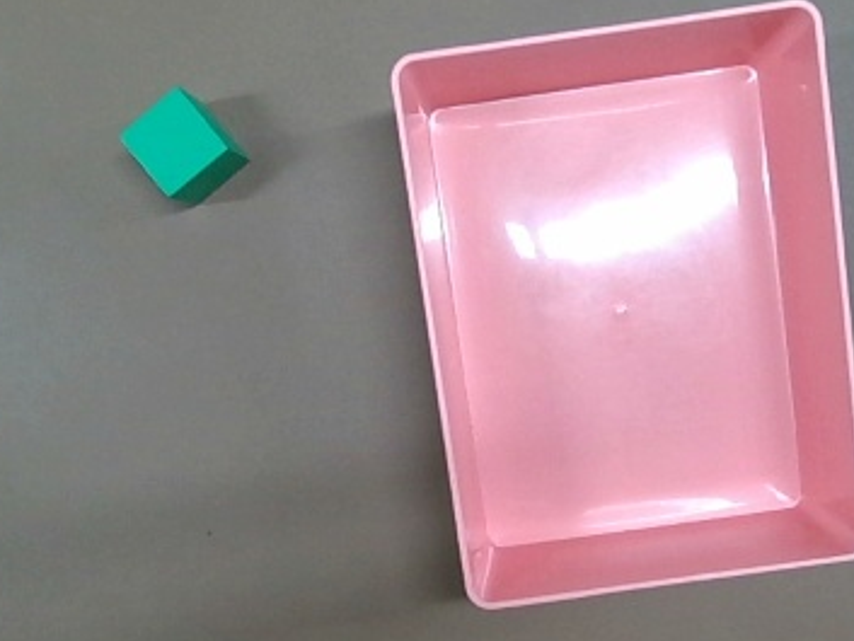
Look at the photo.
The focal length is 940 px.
To drag the pink tray @ (833, 318) across to the green cube @ (185, 146), does it go up or down in the image?
A) up B) down
A

Which direction, right or left, gets the green cube @ (185, 146) over to the pink tray @ (833, 318)?
A) left B) right
B

Is the green cube @ (185, 146) more than 0.03 metres wide from edge to edge?
A) No B) Yes
B

